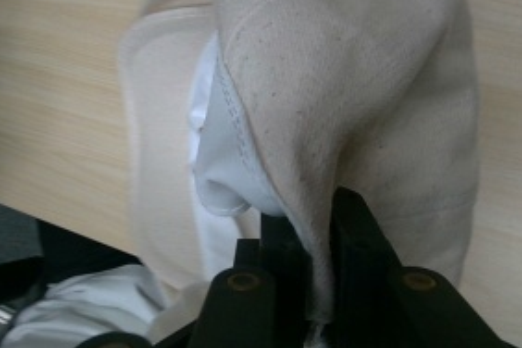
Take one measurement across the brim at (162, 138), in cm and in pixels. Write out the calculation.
Physical size ≈ 19.6 cm
Edges: (157, 272), (168, 11)
Size in the image = sqrt((168 - 157)^2 + (272 - 11)^2) = 261 px
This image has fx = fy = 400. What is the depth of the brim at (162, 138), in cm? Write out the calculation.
Distance from the camera = focal length * physical size / size in the image = 400 * 19.6 / 261 = 30.0 cm
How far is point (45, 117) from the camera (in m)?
0.34
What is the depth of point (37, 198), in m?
0.36
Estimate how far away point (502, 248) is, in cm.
24.1
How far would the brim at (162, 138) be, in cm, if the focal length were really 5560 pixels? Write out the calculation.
Distance from the camera = focal length * physical size / size in the image = 5560 * 19.6 / 261 = 417.5 cm
